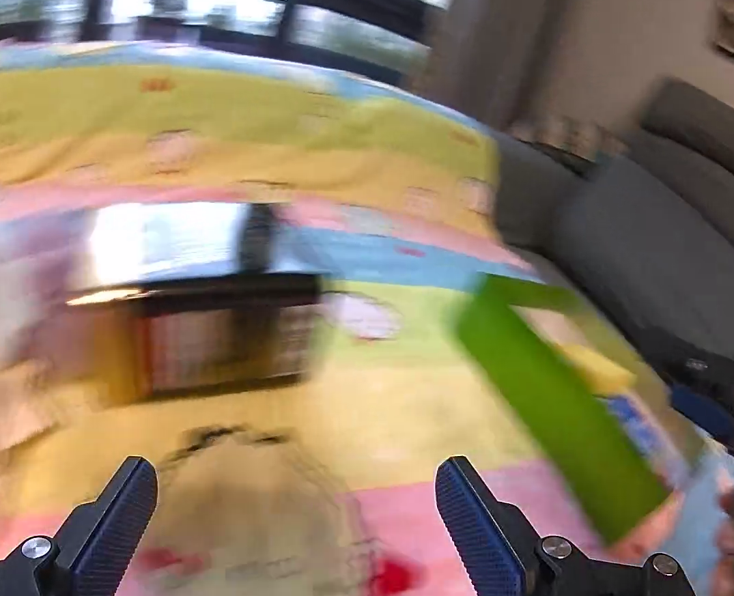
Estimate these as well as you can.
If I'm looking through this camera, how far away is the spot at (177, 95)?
Its depth is about 0.53 meters.
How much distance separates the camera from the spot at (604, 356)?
Somewhere near 0.46 meters.
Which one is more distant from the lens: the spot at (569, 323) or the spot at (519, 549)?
Farther: the spot at (569, 323)
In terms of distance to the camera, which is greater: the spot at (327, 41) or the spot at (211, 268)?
The spot at (327, 41) is more distant.
